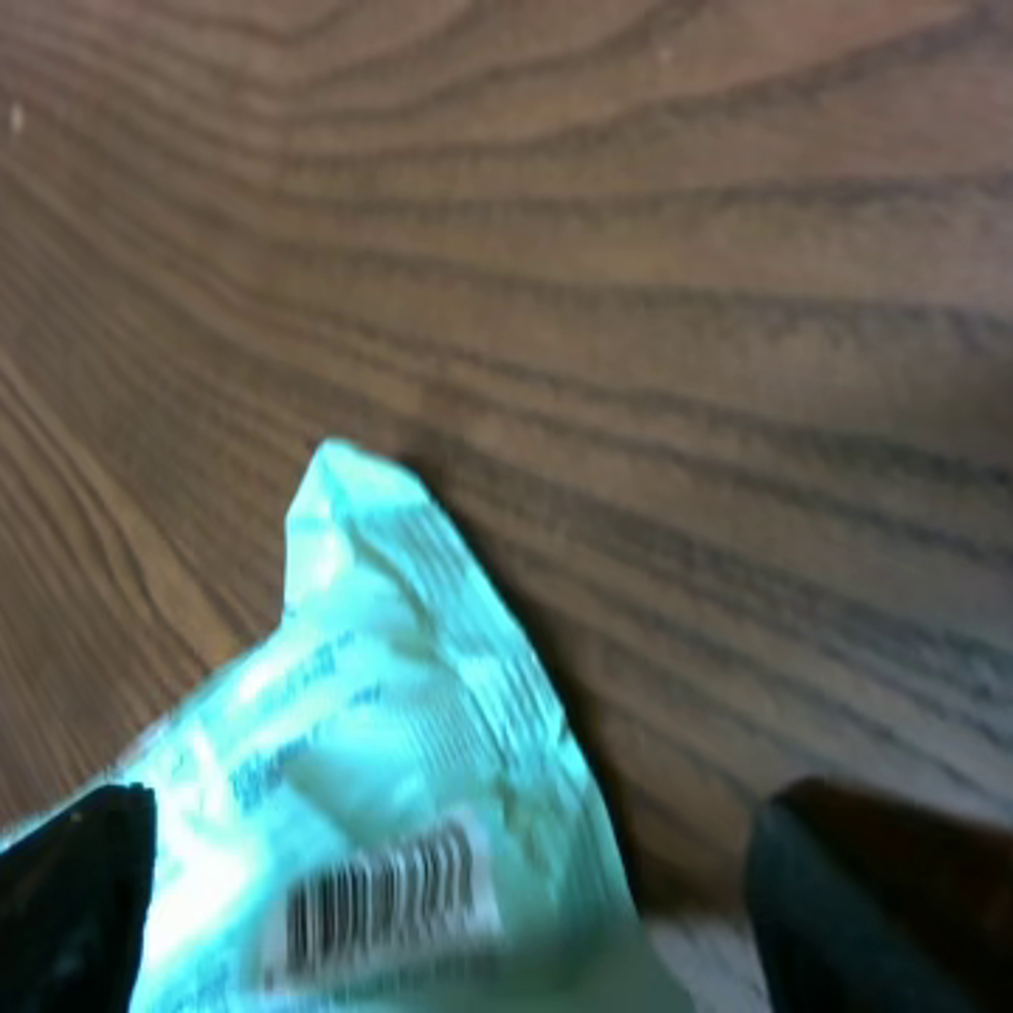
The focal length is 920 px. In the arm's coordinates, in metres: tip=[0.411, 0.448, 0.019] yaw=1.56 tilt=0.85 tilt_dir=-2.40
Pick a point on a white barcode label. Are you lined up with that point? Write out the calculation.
White barcode label: at (392, 910)
Where the gripper would land, going straight down: (459, 835)
Offset right in the picture: about -0.007 m
Offset up in the picture: about -0.008 m
Picture right, in the arm's axes = (cos(yaw), sin(yaw)) = (cos(1.56), sin(1.56)) = (0.011, 1.000)
Picture up, in the arm's axes = (-sin(yaw), cos(yaw)) = (-1.000, 0.011)
Move = offset right * picture right + offset up * picture up = -0.007 * (0.011, 1.000) + (-0.008) * (-1.000, 0.011) = (0.008, -0.007) m
Target = tip + move = (0.411, 0.448) + (0.008, -0.007) = (0.419, 0.441) m
Distance to move = sqrt(0.008^2 + (-0.007)^2) = 0.011 m
Lined up (within 0.02 m)? 0.011 < 0.02, so yes
